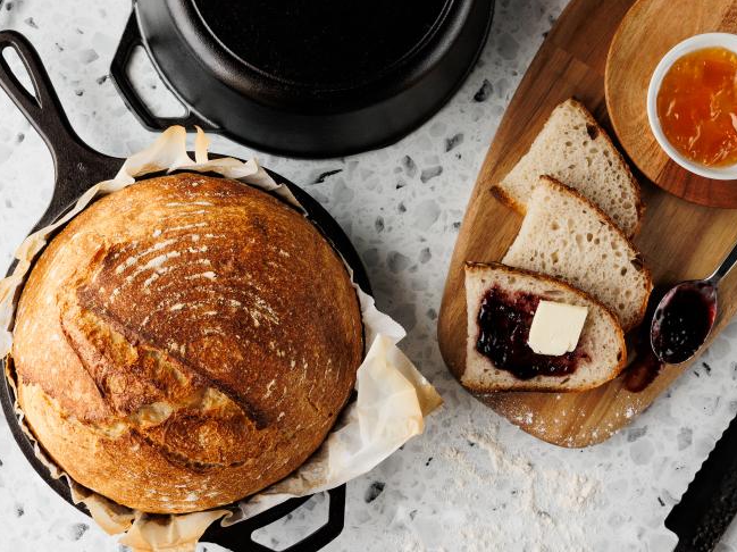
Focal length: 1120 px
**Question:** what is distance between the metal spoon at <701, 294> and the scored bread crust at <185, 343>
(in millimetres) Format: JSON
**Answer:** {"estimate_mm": 377}

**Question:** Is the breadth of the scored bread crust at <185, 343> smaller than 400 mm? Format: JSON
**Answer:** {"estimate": true}

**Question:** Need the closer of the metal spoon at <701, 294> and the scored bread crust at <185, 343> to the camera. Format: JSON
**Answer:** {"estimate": "scored bread crust"}

